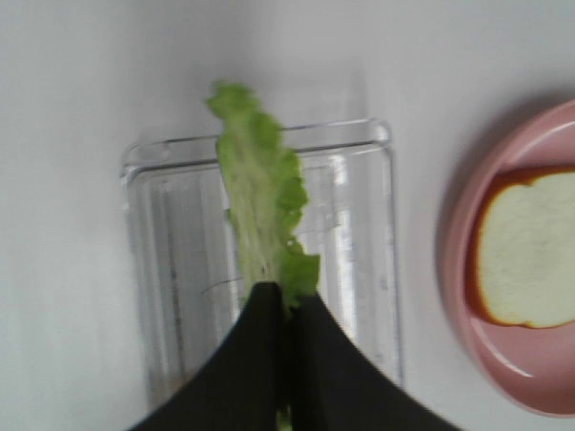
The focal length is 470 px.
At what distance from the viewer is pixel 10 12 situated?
0.23 metres

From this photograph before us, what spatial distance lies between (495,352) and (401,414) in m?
0.30

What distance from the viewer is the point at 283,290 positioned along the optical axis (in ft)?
0.36

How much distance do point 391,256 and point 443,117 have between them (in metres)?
0.10

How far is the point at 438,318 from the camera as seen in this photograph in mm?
322

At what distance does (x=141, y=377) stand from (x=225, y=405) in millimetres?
229

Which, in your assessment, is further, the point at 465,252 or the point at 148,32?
the point at 465,252

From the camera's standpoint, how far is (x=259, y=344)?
0.288ft

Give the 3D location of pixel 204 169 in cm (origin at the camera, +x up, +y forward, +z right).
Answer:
(2.6, 26.7, -4.7)

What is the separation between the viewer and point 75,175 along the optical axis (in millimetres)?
250

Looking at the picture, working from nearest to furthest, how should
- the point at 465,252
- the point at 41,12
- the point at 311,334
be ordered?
the point at 311,334 < the point at 41,12 < the point at 465,252

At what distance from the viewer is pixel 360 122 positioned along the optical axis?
0.29m

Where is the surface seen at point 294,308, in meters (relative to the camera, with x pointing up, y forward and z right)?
(-0.020, 0.103, 0.001)

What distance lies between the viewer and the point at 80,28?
0.24 m

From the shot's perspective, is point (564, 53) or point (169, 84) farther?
point (564, 53)

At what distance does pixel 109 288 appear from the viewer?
26.3 cm

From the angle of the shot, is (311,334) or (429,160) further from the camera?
(429,160)

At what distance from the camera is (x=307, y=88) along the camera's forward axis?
27.5cm

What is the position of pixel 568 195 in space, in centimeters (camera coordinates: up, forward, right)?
(1.3, 30.2, 17.7)

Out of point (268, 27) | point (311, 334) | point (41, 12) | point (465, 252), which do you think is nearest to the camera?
point (311, 334)

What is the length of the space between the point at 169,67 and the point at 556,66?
0.828ft

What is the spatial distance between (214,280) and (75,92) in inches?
5.02

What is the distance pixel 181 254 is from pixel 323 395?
8.27 inches
